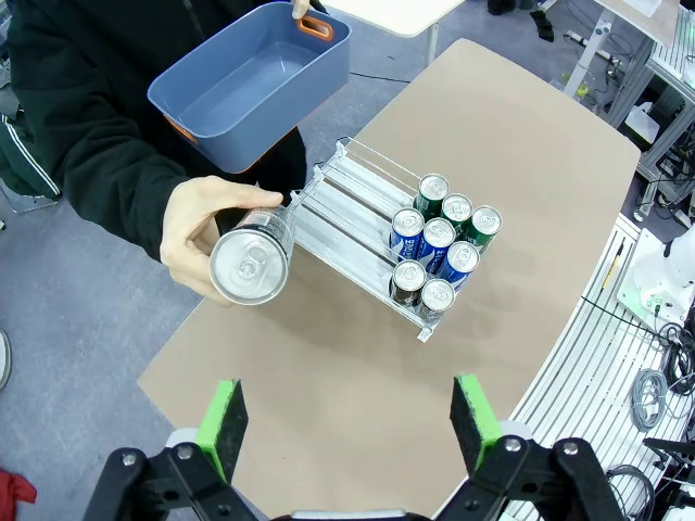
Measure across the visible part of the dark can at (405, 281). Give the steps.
Real size: about 4.7 cm
Opposite edges: (392, 277), (421, 287)
Size in the image = sqrt((421 - 392)^2 + (287 - 277)^2) = 31 px
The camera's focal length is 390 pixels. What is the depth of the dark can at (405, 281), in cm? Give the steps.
Depth = focal length * real size / size in the image = 390 * 4.7 / 31 = 59.1 cm
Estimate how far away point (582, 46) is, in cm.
214.4
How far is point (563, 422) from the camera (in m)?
0.735
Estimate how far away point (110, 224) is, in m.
0.425
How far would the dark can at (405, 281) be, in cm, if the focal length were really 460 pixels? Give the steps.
Depth = focal length * real size / size in the image = 460 * 4.7 / 31 = 69.7 cm
